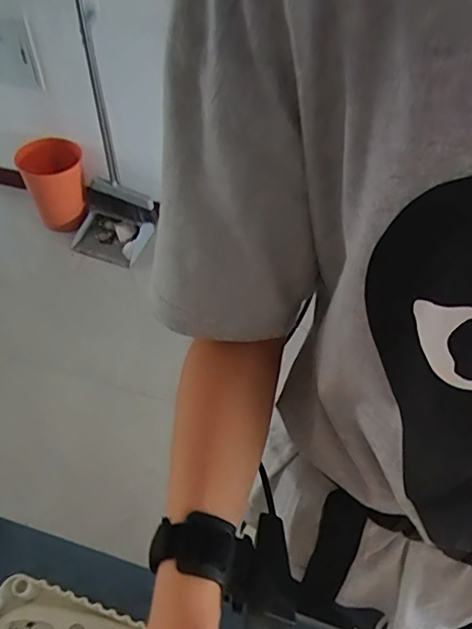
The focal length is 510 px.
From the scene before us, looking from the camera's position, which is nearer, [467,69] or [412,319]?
[467,69]

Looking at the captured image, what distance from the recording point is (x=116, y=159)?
1999 millimetres

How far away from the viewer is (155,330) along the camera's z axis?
222.6 cm

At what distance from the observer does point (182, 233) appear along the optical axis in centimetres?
30.4

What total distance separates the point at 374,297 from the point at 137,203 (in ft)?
6.413

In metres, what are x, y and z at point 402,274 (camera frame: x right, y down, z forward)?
(0.079, -0.018, 0.244)

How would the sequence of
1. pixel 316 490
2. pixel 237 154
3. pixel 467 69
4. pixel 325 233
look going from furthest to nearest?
pixel 316 490 → pixel 325 233 → pixel 237 154 → pixel 467 69

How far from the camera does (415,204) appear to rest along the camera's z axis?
8.59 inches

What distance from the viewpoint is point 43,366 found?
2.079 meters

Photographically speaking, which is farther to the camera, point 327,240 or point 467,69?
point 327,240

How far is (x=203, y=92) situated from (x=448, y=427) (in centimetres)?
21.9

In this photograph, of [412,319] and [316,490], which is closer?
[412,319]

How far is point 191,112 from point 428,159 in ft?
0.381

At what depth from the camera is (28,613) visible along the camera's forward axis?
18.75 inches

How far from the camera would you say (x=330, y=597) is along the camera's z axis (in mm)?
425

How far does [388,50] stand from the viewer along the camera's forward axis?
196mm

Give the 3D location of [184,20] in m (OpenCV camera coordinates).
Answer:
(-0.022, -0.125, 0.232)

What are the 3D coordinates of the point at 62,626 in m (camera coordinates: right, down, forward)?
(-0.171, 0.308, 0.471)

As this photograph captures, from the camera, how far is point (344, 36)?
0.660 feet

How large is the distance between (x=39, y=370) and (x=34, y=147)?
33.94 inches

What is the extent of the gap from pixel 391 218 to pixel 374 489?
0.188 metres

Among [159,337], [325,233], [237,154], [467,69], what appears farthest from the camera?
[159,337]

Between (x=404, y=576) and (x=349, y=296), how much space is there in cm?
23.1
